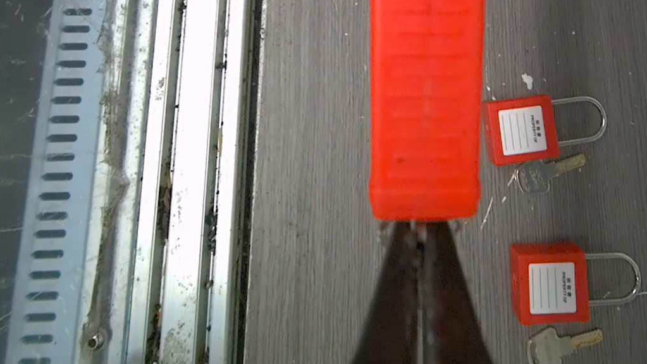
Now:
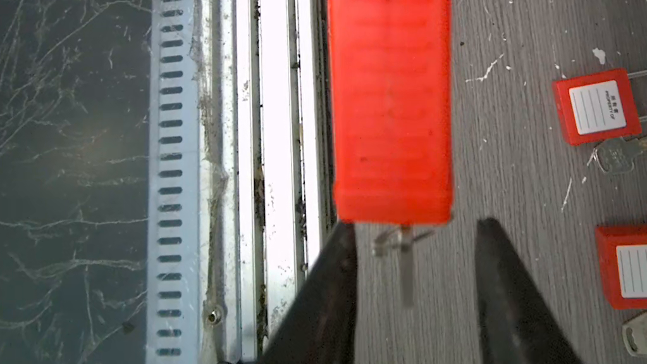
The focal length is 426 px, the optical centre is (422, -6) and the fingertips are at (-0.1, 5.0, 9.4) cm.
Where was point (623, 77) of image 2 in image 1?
[548, 103]
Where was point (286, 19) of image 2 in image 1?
[215, 15]
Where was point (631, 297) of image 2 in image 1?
[538, 313]
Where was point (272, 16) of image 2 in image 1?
[200, 10]
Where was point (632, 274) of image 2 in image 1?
[541, 291]
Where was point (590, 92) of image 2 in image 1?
[517, 115]
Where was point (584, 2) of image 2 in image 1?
[517, 29]
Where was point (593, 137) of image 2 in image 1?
[516, 159]
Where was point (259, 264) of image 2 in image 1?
[156, 282]
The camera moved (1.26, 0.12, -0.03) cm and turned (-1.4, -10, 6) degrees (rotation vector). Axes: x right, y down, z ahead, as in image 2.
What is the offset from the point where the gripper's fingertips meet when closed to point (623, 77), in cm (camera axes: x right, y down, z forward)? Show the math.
Same point in image 1: (548, 103)
Lens distortion: small, but non-square pixels can throw off triangulation
Depth ~ 27.1 cm
Right of the camera ~ 12.9 cm
Down from the camera ~ 5.0 cm
Offset = (right, down, depth) - fingertips = (12.9, 5.0, 27.1) - (-0.1, 5.0, 9.4) = (13.0, 0.0, 17.7) cm
If I closed now, would that point be between the fingertips? no
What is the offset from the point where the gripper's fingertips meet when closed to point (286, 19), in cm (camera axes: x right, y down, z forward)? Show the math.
Same point in image 1: (215, 15)
Lens distortion: small
Corrected for the turn = (215, 15) rotated by (1.4, 10, -6) degrees = (303, 20)
Disparity in x = 303 - 286 = 17 px
Pixels from centre = 303 - 422 = -119 px
Depth = (focal length * move right - pixels from centre * move ahead) / disparity = (426 * 1.26 - (-119) * (-0.03)) / 17 = (536.76 - 3.57) / 17 = 533.19 / 17 = 31.4 cm
Right of the camera = (x - centre x) * depth / focal length = (286 - 422) * 31.4 / 426 = -10.0 cm
Down from the camera = (y - centre y) * depth / focal length = (19 - (-6)) * 31.4 / 426 = 1.8 cm
Offset = (right, down, depth) - fingertips = (-10.0, 1.8, 31.4) - (-0.1, 5.0, 9.4) = (-9.9, -3.2, 22.0) cm
If I closed now, would that point be between the fingertips? no
